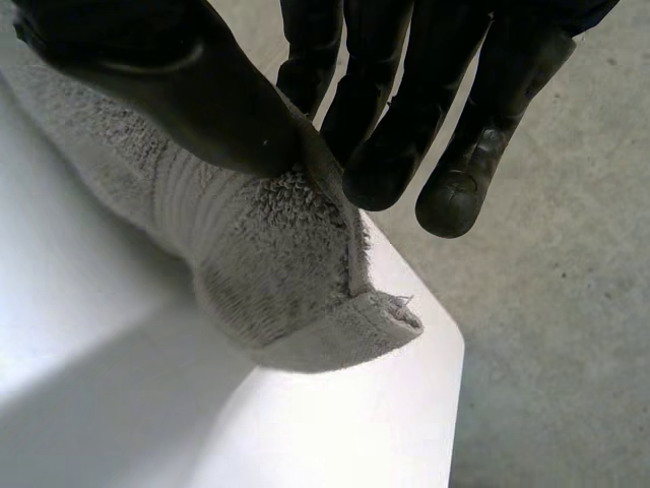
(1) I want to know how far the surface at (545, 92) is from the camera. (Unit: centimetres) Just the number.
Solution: 62.0
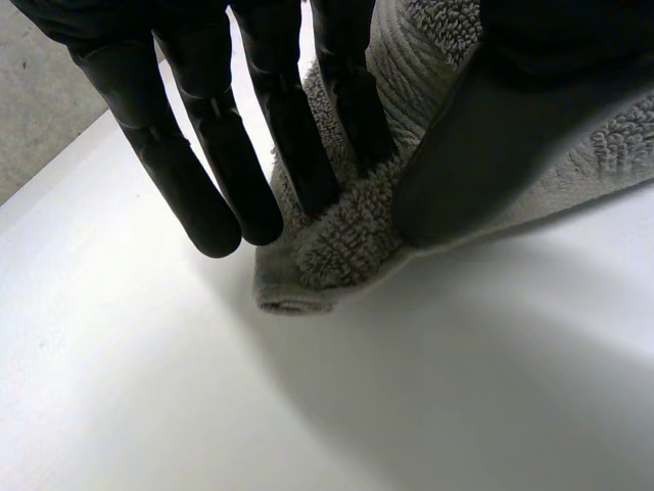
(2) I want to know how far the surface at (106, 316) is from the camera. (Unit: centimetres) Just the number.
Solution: 21.0
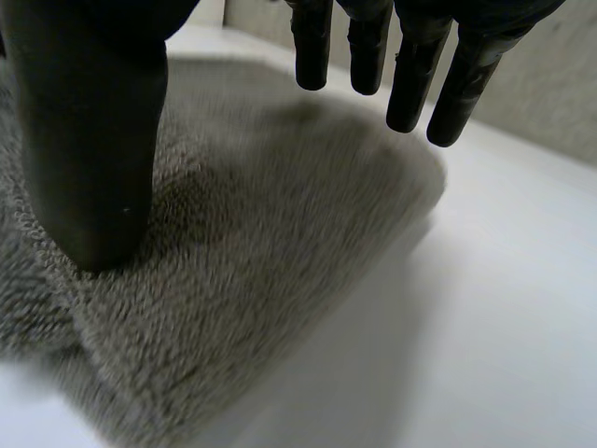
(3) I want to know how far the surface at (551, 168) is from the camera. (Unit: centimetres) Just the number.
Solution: 47.7
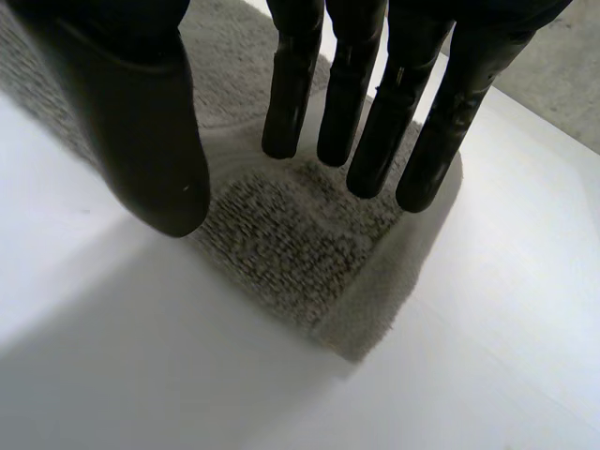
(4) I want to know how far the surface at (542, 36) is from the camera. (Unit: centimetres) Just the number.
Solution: 52.2
